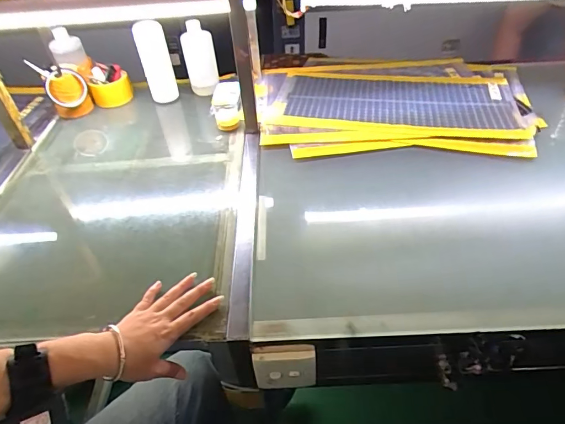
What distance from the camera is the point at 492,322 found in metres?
0.518

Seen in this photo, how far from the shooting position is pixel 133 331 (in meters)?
0.489

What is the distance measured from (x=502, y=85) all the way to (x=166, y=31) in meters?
0.786

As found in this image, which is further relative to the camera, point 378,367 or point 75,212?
point 75,212

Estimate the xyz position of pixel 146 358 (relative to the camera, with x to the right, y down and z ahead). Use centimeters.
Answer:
(-16.3, 17.5, 47.7)

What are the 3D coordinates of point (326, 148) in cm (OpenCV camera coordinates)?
(8.7, -12.6, 79.5)

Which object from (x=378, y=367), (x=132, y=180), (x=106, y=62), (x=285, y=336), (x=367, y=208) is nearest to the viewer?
(x=285, y=336)

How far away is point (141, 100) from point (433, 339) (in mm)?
783

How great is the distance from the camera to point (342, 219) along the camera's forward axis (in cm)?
102.3

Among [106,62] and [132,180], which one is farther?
[106,62]

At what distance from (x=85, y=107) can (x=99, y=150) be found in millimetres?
125

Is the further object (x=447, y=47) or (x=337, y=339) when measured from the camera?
(x=447, y=47)

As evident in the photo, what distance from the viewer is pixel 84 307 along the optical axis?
57.3cm

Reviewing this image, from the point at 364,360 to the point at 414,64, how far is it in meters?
0.763

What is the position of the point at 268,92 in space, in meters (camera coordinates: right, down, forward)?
(-0.031, -0.274, 0.914)

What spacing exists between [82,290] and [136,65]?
20.44 inches

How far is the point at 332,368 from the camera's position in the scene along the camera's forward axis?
0.581m

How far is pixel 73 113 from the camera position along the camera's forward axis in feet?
2.847

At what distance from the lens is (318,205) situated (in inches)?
38.59

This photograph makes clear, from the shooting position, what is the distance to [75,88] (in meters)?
0.833

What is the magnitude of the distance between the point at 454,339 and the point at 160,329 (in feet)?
1.250

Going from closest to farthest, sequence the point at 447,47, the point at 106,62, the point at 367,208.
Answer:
the point at 106,62
the point at 367,208
the point at 447,47

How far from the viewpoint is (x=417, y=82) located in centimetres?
99.1
